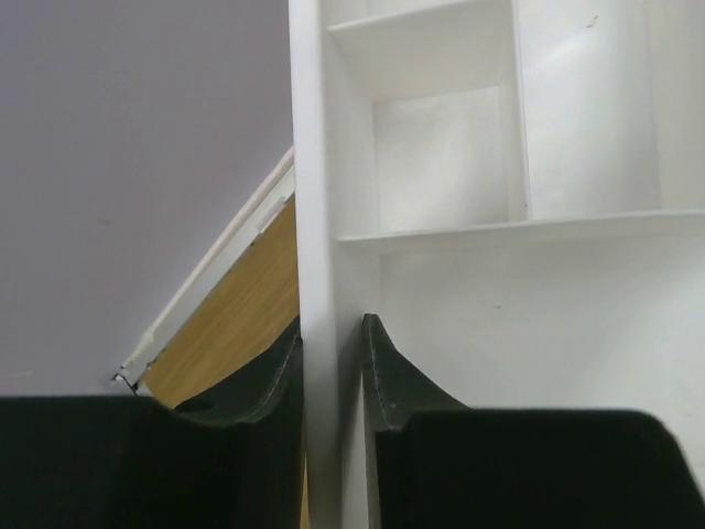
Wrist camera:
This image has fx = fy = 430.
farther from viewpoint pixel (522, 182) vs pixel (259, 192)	pixel (259, 192)
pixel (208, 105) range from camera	32.5 centimetres
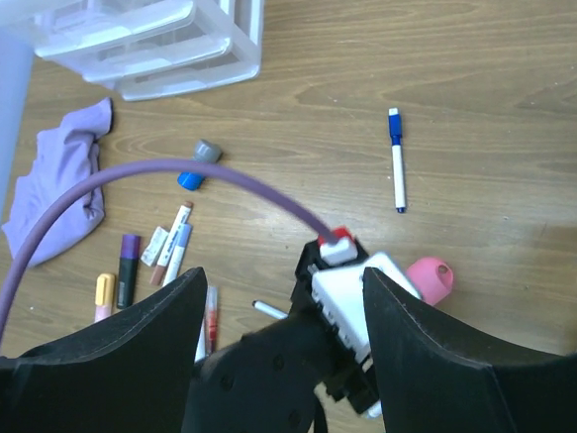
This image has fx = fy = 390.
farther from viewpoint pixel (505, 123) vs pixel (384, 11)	pixel (384, 11)
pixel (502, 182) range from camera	37.1 centimetres
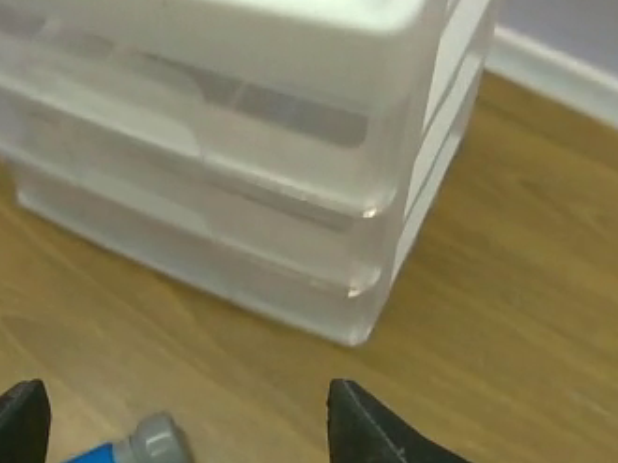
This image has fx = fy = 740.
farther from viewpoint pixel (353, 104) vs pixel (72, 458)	pixel (72, 458)
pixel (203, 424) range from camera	38.1 centimetres
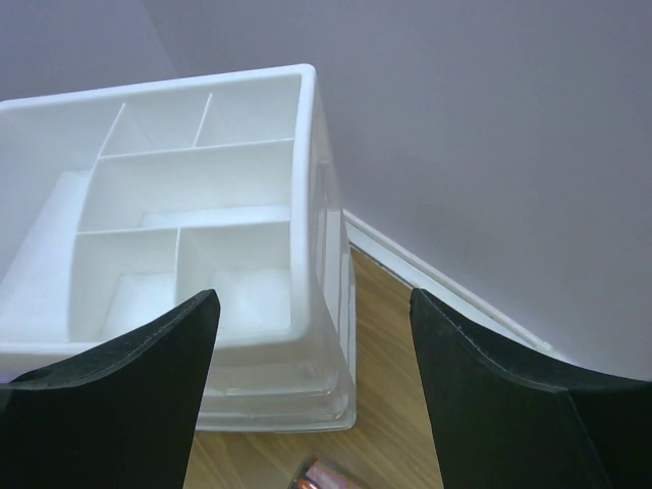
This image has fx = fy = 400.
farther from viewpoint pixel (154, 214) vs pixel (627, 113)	pixel (154, 214)
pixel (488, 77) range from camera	25.0 centimetres
